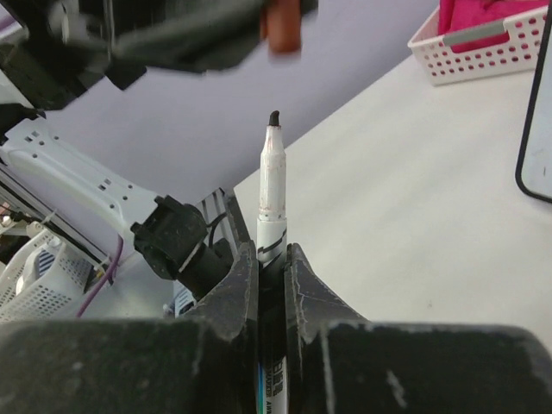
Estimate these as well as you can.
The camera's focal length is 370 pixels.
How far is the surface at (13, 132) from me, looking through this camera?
about 44.4 cm
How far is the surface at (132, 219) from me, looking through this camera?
about 45.1 cm
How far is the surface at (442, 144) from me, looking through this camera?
about 48.6 cm
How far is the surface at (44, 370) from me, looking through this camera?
about 3.1 cm
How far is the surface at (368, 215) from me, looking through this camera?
about 47.1 cm
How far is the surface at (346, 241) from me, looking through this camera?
about 46.0 cm
